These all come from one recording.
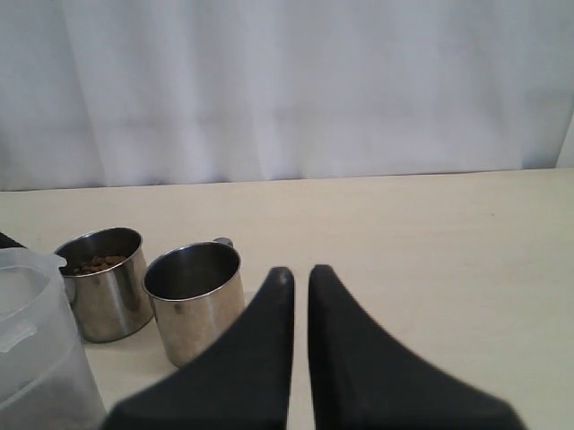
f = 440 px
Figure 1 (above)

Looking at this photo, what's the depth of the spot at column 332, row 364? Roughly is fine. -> ~70mm
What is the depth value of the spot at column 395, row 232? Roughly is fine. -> ~553mm
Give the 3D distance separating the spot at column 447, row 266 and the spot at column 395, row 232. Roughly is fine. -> ~87mm
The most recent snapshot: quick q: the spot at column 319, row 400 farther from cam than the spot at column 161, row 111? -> no
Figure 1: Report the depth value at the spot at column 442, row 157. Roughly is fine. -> ~695mm
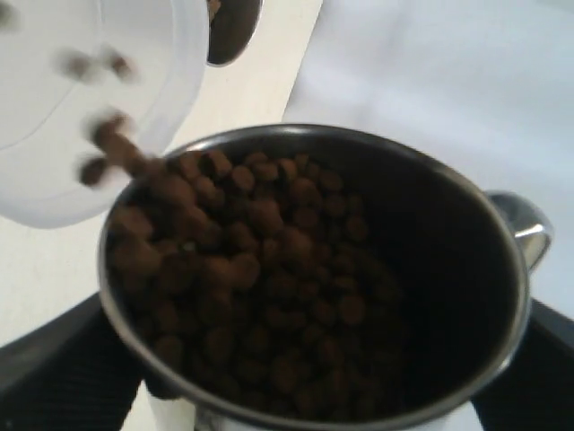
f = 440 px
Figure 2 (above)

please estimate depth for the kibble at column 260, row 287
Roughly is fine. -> ~109mm
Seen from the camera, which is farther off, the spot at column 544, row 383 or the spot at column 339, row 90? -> the spot at column 339, row 90
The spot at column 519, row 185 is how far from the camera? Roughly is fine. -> ~517mm
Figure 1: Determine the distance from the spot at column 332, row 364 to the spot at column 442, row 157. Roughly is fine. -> ~674mm
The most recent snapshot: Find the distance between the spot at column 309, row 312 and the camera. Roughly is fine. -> ~99mm
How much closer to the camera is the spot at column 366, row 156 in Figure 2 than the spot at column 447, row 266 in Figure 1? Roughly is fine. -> 358mm
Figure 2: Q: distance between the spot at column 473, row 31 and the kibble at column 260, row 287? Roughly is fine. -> ~533mm
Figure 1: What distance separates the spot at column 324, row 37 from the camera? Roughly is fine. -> ~624mm
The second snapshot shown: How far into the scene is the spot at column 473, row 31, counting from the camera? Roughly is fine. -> ~535mm
